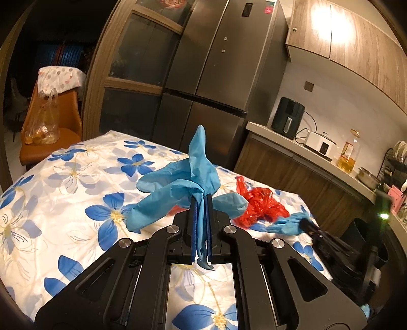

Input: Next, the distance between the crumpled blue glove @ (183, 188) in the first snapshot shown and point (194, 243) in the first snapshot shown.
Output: Around 2.1 in
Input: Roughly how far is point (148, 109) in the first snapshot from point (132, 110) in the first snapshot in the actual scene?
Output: Around 6.0 in
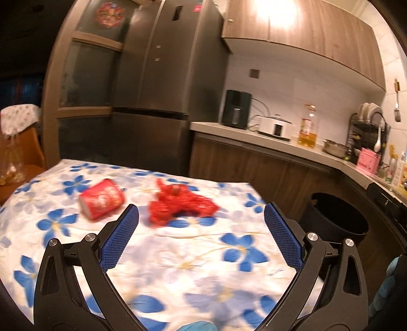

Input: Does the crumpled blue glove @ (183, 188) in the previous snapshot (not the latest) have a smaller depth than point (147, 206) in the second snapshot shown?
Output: Yes
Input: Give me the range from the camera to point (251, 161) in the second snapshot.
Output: Around 35.0 in
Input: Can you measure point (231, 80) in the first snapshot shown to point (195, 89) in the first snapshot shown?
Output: Around 10.7 in
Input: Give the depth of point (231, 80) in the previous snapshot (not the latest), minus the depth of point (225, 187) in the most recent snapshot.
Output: 10.7 in
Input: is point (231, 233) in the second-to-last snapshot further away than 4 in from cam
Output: No
